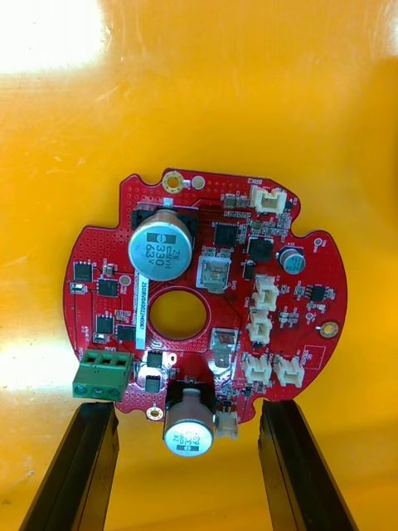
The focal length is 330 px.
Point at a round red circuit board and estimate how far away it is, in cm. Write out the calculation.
Pixel: (207, 298)
Edges: (96, 226), (313, 379)
Apparent span = √((313 - 96)² + (379 - 226)²) = 266 px
Real span ≈ 9.0 cm
Depth = focal length × real span / apparent span = 330 × 9.0 / 266 = 11.2 cm
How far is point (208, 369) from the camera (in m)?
0.113
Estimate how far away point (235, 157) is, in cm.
9.8
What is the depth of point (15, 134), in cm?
8.7
